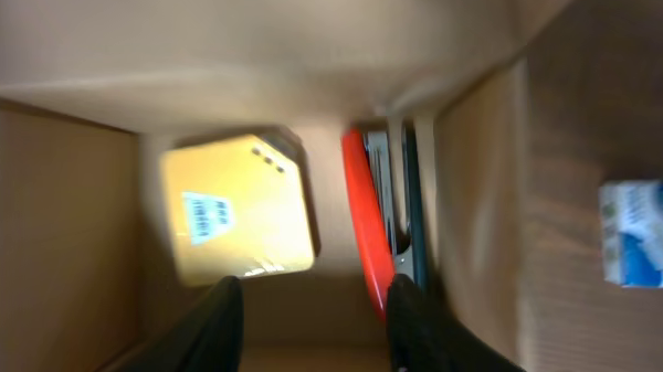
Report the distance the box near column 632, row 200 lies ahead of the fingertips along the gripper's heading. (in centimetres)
8.8 cm
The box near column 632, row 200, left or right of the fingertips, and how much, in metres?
right 0.163 m
